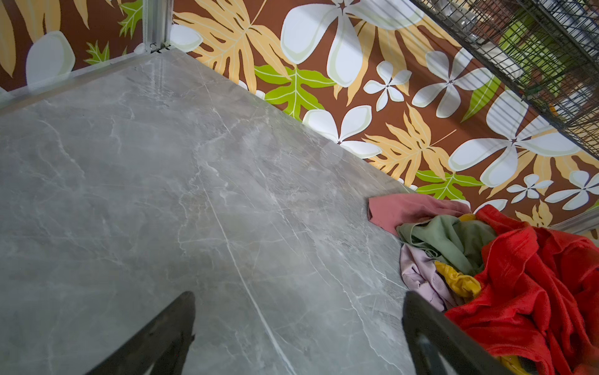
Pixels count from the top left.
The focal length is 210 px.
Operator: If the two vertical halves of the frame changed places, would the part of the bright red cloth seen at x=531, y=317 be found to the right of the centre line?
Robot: no
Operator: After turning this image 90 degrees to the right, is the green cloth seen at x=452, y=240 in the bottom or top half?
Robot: bottom
